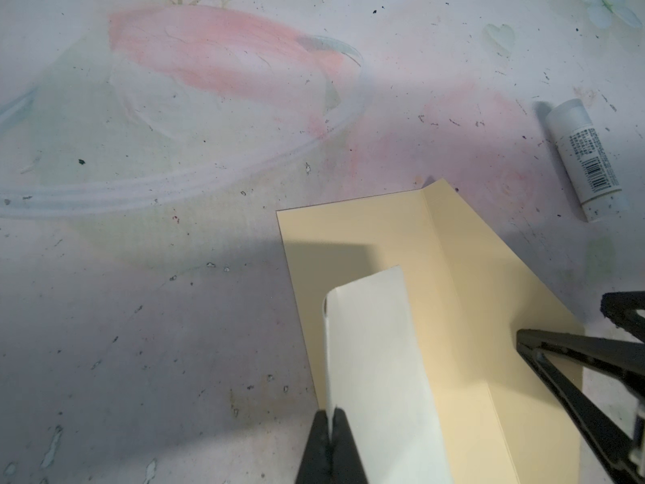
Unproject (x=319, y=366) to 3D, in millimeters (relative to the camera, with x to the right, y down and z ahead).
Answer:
(-2, 69, 156)

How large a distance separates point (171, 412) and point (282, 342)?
6.5 centimetres

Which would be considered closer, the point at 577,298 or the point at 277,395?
the point at 277,395

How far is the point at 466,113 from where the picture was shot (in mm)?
243

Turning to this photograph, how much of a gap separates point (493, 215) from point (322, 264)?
0.145 meters

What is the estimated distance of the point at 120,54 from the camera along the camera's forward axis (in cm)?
19.8

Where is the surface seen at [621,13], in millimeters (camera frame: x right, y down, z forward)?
(357, -252, 340)

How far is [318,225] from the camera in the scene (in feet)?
0.604

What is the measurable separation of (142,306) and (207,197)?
70 mm

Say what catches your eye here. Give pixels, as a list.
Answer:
- letter [373,368]

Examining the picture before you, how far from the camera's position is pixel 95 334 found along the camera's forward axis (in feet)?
0.468

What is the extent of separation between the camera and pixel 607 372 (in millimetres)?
106

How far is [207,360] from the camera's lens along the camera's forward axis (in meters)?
0.147

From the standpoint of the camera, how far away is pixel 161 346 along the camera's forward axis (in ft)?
0.479

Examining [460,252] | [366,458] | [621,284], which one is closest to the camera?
[366,458]

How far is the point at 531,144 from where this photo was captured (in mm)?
247

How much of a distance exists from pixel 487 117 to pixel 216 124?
22.7 centimetres

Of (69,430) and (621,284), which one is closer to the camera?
(69,430)
